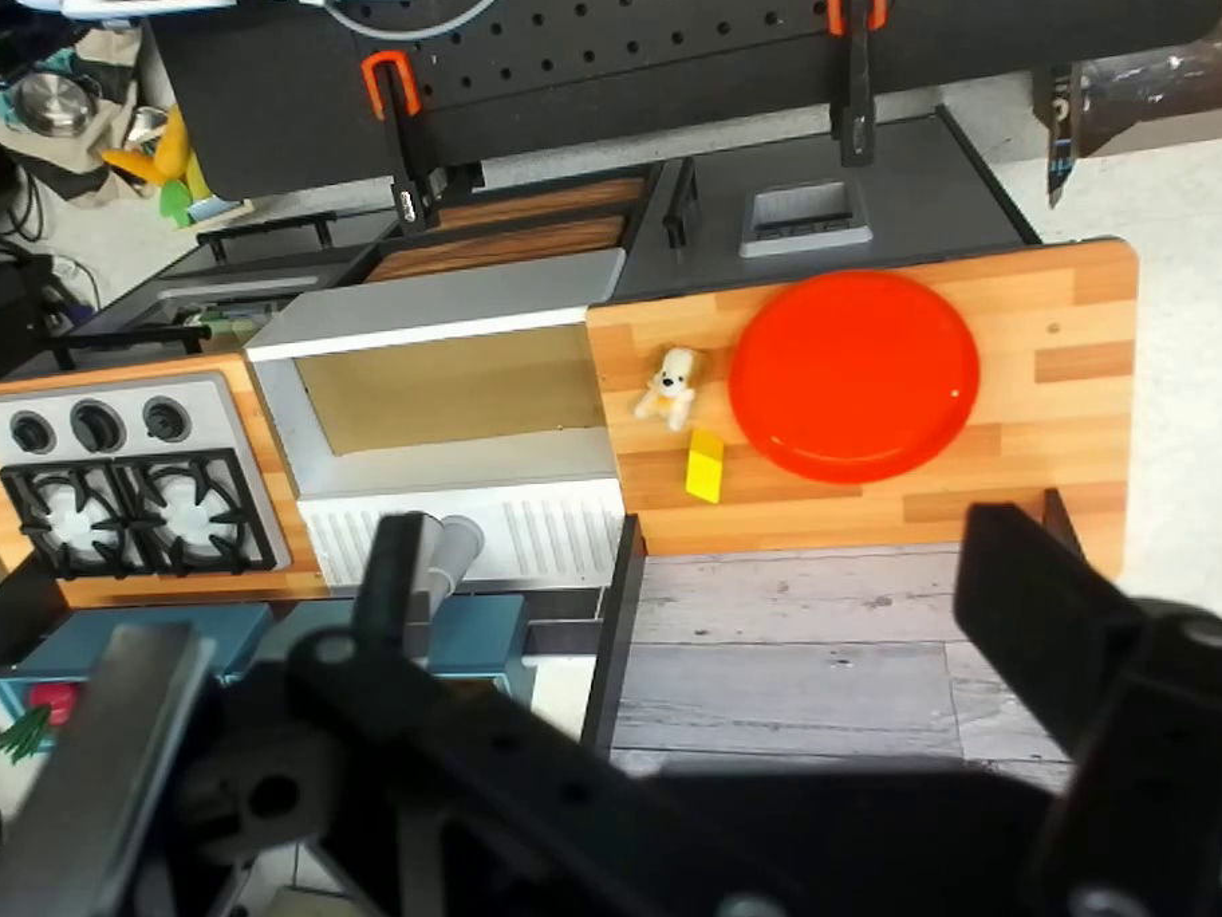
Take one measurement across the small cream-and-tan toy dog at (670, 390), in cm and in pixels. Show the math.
True size ≈ 6.0 cm
Edges: (660, 416), (686, 349)
Size in the image = √((686 - 660)² + (416 - 349)²) = 72 px
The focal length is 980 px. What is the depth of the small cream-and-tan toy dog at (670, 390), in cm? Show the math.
Distance = focal length × true size / size in the image = 980 × 6.0 / 72 = 81.7 cm
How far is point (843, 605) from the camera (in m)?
0.764
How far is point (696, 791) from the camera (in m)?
0.094
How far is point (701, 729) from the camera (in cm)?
67.7
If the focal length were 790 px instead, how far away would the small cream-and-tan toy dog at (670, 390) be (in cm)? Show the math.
Distance = focal length × true size / size in the image = 790 × 6.0 / 72 = 65.8 cm
